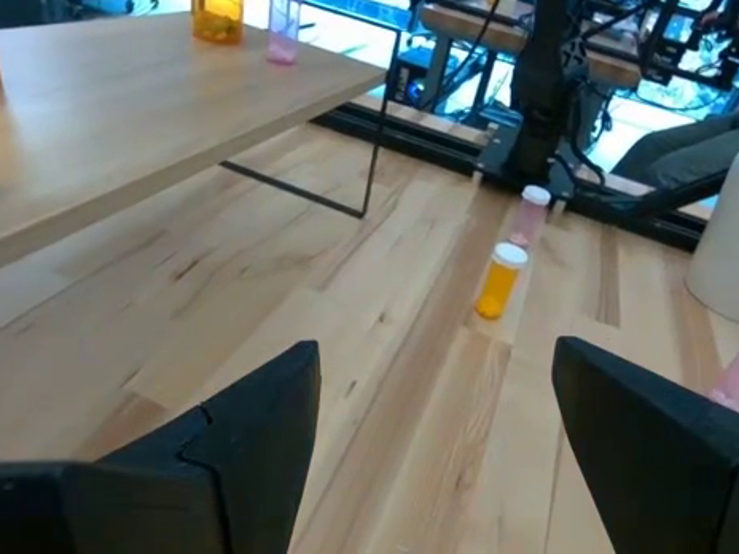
Which side edge of the frame is the small pink bottle near 531,218 closest to: left or right? Format: JSON
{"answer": "right"}

A puck slides from the small pink bottle near 531,218 horizontally toward the left border of the image. Will it go over the image's central vertical line? Format: JSON
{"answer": "yes"}

